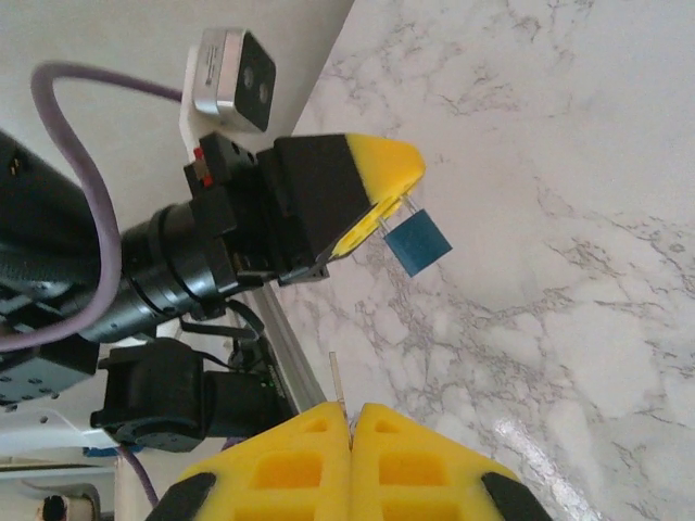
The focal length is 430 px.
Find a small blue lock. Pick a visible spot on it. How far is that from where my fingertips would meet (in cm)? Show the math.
Where the fingertips would meet: pixel (349, 428), depth ≈ 9.3 cm
Small blue lock: pixel (416, 241), depth ≈ 20.4 cm
Forward = object depth − fingertip depth = 20.4 − 9.3 = 11.1 cm
Right of the fingertips ≈ 3.2 cm
Down from the fingertips ≈ -4.7 cm
Straight-line distance = √(forward² + right² + down²) = √(11.1² + 3.2² + (-4.7)²) = 12.5 cm
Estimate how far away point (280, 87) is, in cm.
58.0
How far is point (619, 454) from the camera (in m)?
0.189
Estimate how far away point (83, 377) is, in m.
0.240
